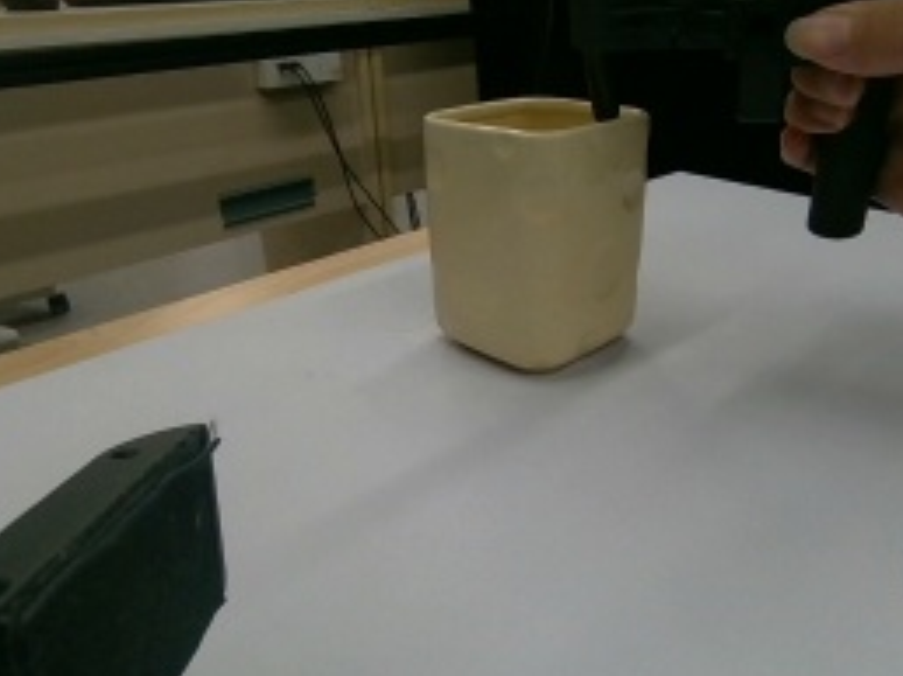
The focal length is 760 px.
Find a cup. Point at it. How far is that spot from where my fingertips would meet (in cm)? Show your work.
Where the fingertips would meet: pixel (549, 460), depth ≈ 11.4 cm
Cup: pixel (537, 169), depth ≈ 30.2 cm
Forward = object depth − fingertip depth = 30.2 − 11.4 = 18.8 cm
Right of the fingertips ≈ 1.1 cm
Down from the fingertips ≈ -10.3 cm
Straight-line distance = √(forward² + right² + down²) = √(18.8² + 1.1² + (-10.3)²) = 21.5 cm
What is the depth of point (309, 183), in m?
1.58
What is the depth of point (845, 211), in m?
0.32
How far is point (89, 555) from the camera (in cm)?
6.8
